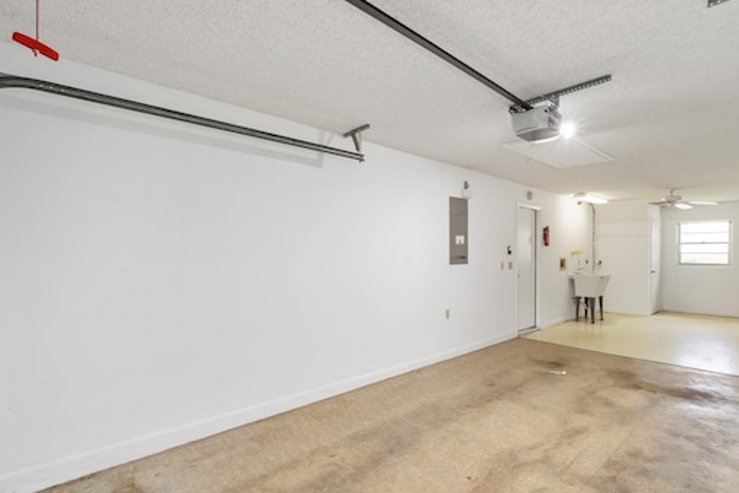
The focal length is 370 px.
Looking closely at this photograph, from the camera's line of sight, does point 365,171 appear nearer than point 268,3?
No

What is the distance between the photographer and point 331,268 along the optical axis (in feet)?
11.5

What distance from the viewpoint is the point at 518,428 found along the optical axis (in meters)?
2.65

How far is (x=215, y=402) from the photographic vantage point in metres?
2.85

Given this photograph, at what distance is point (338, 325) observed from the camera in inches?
139

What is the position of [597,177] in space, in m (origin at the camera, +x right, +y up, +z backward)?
(3.35, 1.00, -5.07)

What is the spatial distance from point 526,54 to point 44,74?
9.11 ft

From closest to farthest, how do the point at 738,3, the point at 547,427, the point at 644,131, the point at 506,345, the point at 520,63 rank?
1. the point at 738,3
2. the point at 520,63
3. the point at 547,427
4. the point at 644,131
5. the point at 506,345

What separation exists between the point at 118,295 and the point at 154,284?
202 mm

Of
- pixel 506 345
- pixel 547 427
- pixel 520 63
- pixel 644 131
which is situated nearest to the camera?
pixel 520 63

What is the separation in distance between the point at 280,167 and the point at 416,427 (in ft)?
7.83

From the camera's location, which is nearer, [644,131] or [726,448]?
[726,448]

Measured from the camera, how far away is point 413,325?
4174 mm

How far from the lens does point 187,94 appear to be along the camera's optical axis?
2.83m

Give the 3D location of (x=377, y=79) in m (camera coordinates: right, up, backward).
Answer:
(0.07, 1.08, -2.43)

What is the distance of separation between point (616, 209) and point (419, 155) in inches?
228

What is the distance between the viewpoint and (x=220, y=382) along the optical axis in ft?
9.46

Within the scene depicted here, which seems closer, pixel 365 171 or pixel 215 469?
pixel 215 469

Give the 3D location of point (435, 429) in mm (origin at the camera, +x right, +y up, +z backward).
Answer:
(516, -1402, -2713)

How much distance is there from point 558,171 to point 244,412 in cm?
461

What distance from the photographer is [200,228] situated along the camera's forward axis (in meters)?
2.83

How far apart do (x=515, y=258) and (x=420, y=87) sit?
12.7 feet

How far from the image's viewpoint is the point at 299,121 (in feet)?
10.8
